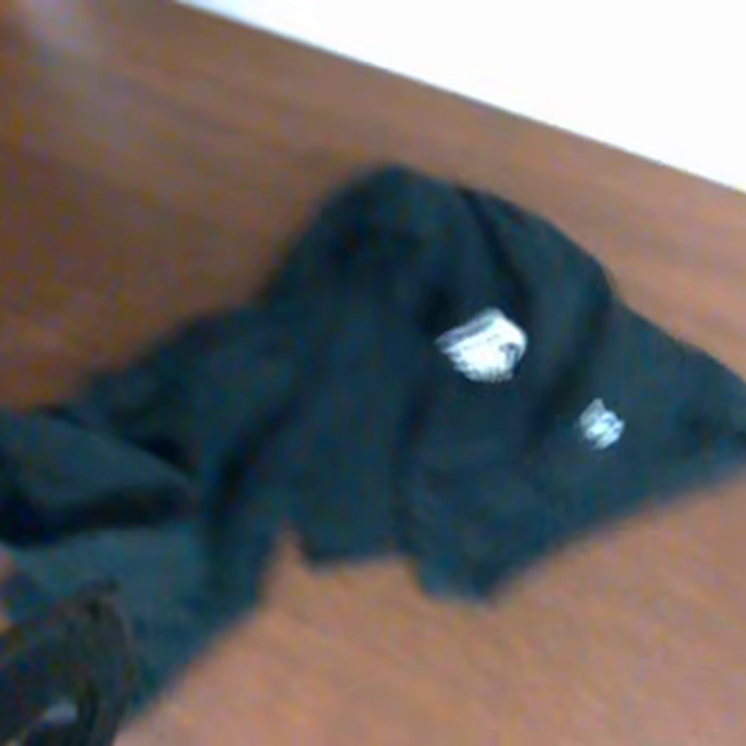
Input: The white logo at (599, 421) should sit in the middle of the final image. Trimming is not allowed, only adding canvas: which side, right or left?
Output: Right
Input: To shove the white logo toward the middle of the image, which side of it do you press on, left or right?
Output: Right
